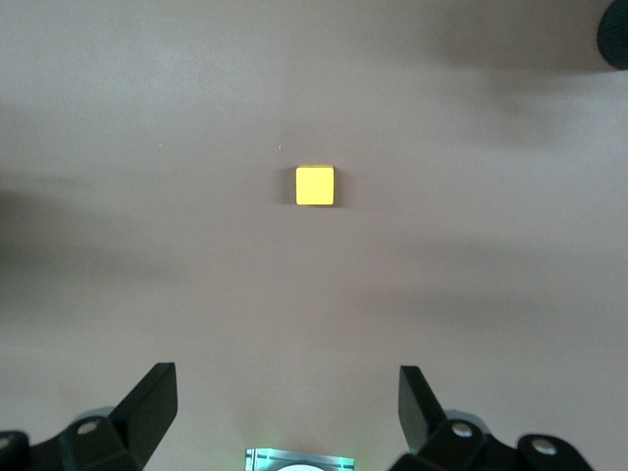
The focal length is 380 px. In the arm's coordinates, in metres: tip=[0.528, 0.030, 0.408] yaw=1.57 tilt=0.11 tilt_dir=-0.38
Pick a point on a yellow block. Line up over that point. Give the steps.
Yellow block: at (314, 185)
Going straight down, the gripper lands at: (317, 216)
Gap right in the picture ≈ -0.002 m
Gap up in the picture ≈ 0.051 m
Picture right, in the arm's axes = (cos(yaw), sin(yaw)) = (cos(1.57), sin(1.57)) = (0.001, 1.000)
Picture up, in the arm's axes = (-sin(yaw), cos(yaw)) = (-1.000, 0.001)
Move = gap right · picture right + gap up · picture up = -0.002 · (0.001, 1.000) + 0.051 · (-1.000, 0.001) = (-0.051, -0.002) m
Target = tip + move = (0.528, 0.030) + (-0.051, -0.002) = (0.477, 0.028) m
Length of the move = √((-0.051)² + (-0.002)²) = 0.051 m
Lined up already (within 0.02 m)? 0.051 ≥ 0.02, so no
